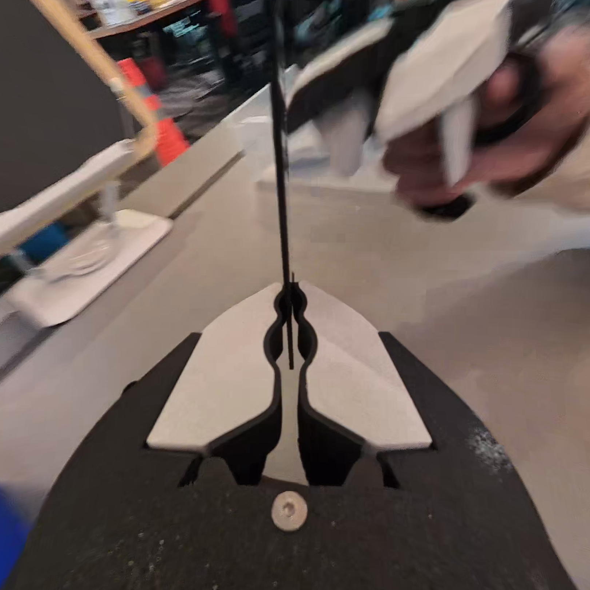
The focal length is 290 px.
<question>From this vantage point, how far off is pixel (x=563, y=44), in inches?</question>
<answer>Roughly 5.8 in from the viewpoint.</answer>
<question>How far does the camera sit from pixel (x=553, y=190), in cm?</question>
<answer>I'd estimate 21.4 cm.</answer>
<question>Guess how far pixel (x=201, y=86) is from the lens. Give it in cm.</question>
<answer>It's about 371.0 cm away.</answer>
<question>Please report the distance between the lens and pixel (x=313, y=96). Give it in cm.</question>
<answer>Pixel (x=313, y=96) sits about 13.4 cm away.</answer>
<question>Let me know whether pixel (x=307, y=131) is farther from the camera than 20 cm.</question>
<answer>yes</answer>
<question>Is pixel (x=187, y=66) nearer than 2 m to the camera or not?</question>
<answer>no</answer>
